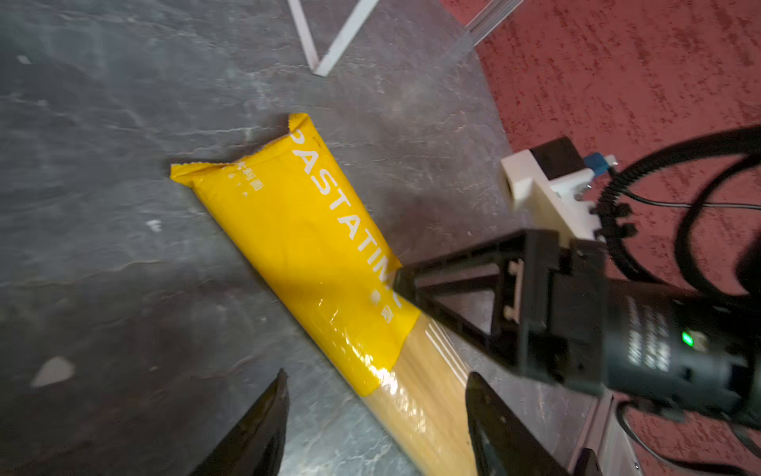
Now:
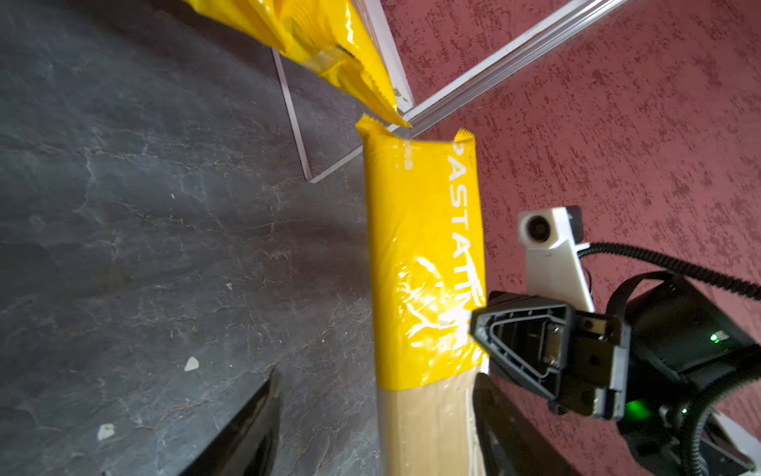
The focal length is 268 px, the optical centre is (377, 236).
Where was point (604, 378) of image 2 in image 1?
moved
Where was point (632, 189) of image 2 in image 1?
out of view
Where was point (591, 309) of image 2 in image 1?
moved
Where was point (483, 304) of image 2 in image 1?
moved
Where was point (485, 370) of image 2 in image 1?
moved
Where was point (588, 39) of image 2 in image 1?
out of view
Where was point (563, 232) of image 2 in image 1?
moved
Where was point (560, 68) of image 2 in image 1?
out of view
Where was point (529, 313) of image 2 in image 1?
moved
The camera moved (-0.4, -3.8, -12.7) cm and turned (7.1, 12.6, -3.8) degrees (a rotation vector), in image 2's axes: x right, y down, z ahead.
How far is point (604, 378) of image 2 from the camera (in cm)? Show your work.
In image 1: it moved, so can't triangulate
Estimated depth: about 17.6 cm
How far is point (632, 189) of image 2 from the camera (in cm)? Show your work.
In image 1: out of view, so can't triangulate
Estimated depth: about 55.9 cm
